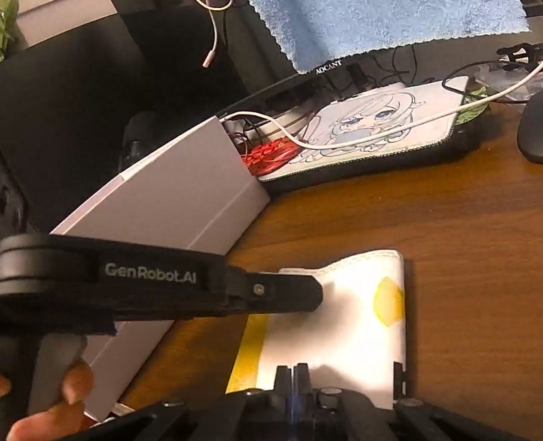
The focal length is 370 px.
1. Let me check the distance from the shopping bag seen at (346, 325) to the spot at (337, 427).
around 7.8 cm
2. Is the gap between the camera and the white box seen at (177, 205) smaller than 77 cm? (yes/no)
yes
3. distance from camera to the shopping bag seen at (346, 325)?
around 16.1 cm
4. So how far away from us is the spot at (450, 402) in this picture?
around 11.9 cm
5. Report the depth value at the spot at (517, 37).
around 33.6 cm
6. Which is closest to the camera between the spot at (387, 273) and the spot at (57, 339)?
the spot at (57, 339)
